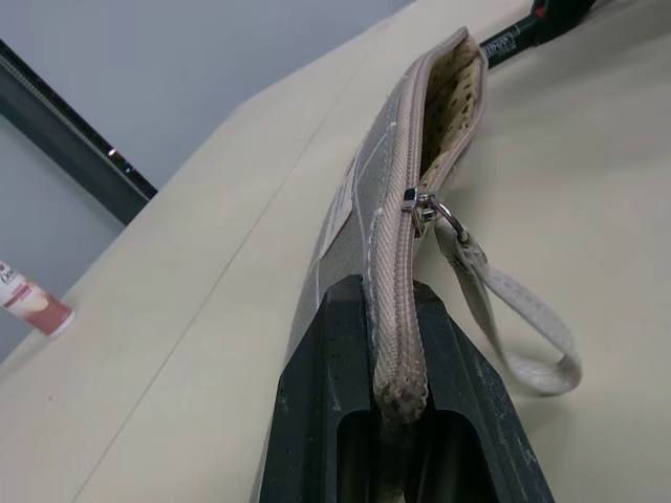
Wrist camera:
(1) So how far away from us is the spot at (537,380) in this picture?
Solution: 115 millimetres
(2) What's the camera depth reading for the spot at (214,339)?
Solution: 264 millimetres
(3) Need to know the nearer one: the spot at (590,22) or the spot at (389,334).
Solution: The spot at (389,334)
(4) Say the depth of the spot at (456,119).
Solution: 140 millimetres
